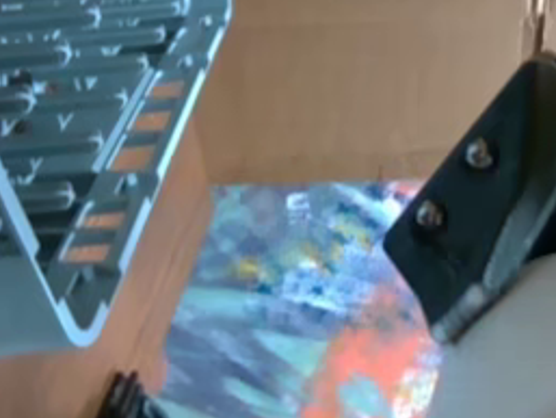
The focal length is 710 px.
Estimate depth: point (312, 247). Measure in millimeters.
It's 1058 millimeters away.
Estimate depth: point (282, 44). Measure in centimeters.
Maybe 85.6 centimeters.
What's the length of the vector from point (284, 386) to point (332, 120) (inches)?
Just about 16.7 inches.
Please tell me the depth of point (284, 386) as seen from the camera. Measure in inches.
42.0 inches or so.
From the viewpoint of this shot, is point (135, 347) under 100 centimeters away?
Yes.
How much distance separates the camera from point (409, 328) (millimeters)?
Depth: 1046 millimeters.
